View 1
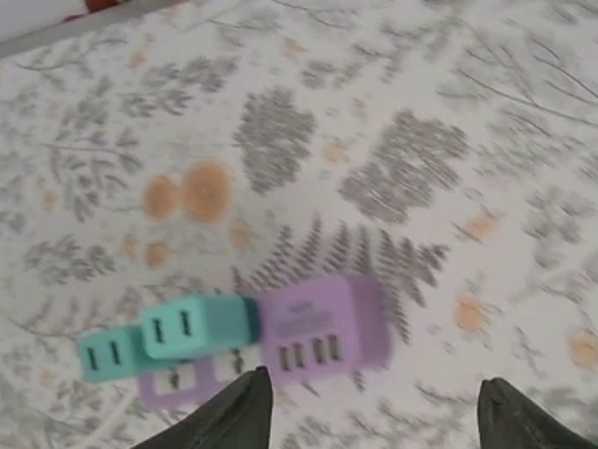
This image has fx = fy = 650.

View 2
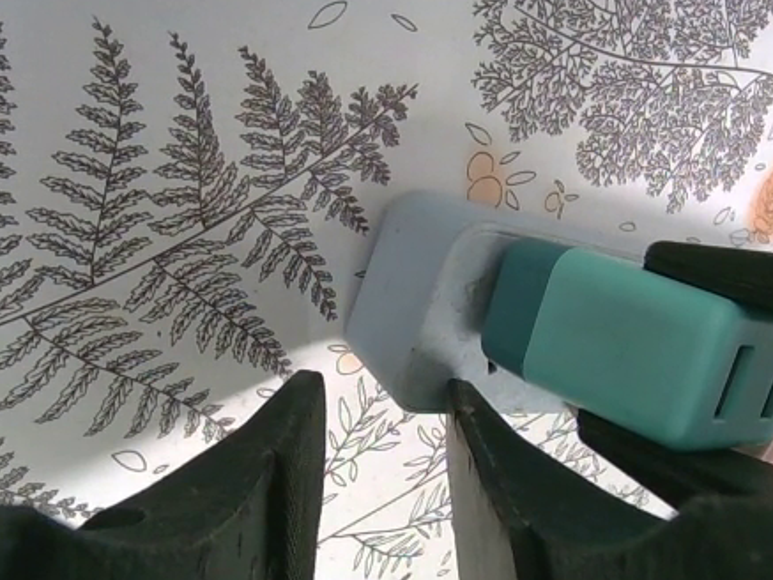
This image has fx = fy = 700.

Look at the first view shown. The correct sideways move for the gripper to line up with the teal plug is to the left.
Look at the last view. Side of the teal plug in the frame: right.
